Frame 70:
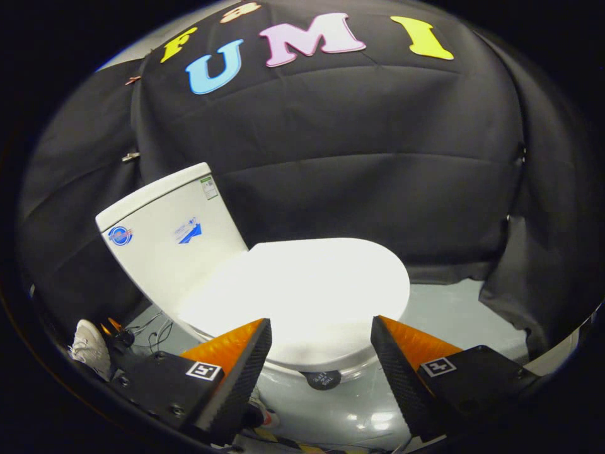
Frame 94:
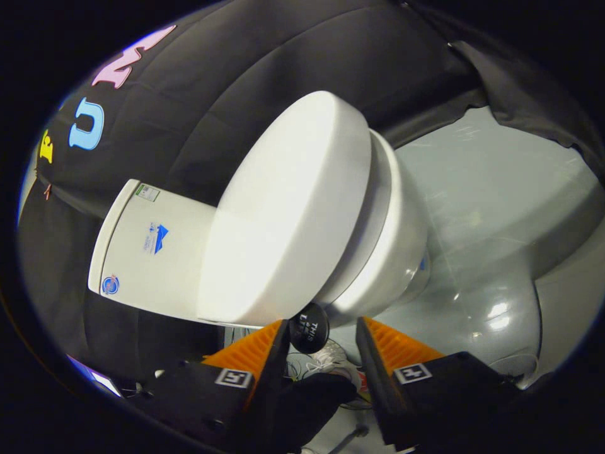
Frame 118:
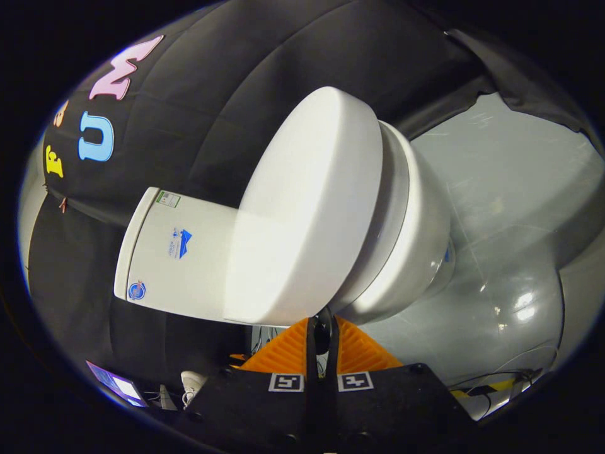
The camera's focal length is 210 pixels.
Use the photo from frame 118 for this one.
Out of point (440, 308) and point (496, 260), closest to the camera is point (496, 260).
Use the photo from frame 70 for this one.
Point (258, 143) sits 71.7 cm from the camera.
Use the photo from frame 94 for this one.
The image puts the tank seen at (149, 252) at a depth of 38.2 cm.
